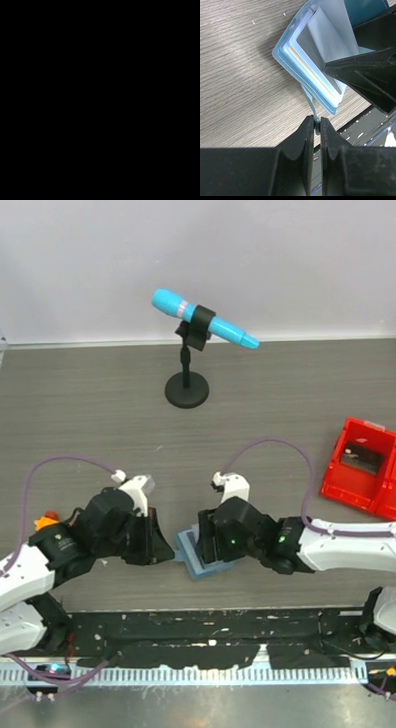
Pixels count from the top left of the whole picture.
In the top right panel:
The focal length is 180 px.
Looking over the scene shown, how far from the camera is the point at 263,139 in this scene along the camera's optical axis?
21.1 cm

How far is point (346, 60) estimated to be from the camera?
159 millimetres

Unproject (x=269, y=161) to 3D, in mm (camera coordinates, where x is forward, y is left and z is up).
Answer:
(34, 5, -12)

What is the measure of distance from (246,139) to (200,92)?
66 millimetres

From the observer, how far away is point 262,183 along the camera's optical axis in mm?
32

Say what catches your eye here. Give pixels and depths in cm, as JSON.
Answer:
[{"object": "credit cards", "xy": [307, 70], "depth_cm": 17.4}]

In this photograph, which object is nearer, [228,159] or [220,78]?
[228,159]

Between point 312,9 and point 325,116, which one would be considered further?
point 325,116

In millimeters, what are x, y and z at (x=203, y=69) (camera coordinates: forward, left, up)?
(168, 84, 25)

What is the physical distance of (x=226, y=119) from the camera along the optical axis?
0.613ft

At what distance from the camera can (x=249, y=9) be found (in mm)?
173

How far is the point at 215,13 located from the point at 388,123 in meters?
0.321

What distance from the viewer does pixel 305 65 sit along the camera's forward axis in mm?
172

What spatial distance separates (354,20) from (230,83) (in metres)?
0.151

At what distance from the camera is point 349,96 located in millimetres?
260

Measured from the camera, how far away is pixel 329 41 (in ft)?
0.592

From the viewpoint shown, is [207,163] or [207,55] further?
[207,55]

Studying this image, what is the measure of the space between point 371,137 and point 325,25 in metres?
0.223
